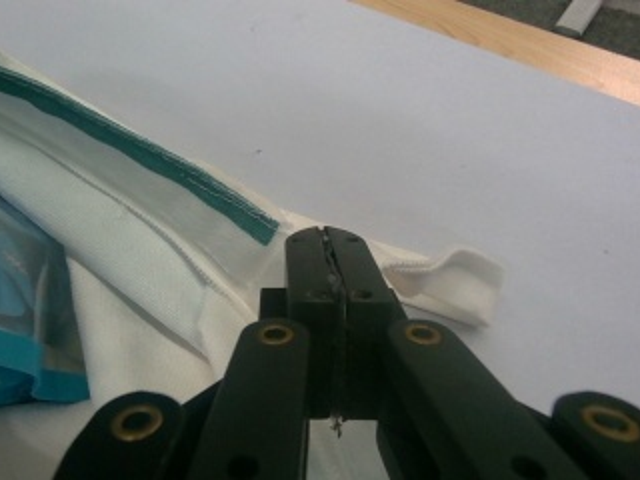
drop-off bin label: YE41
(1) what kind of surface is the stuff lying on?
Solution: a plain white or pale grey tabletop
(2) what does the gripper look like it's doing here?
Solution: It seems to be handling a zipper on a white fabric item.
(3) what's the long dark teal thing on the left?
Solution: a teal strip of trim on the fabric item
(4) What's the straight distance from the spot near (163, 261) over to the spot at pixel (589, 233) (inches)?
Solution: 7.4in
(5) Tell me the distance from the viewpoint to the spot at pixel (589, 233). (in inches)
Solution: 8.0in
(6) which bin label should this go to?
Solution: YE41
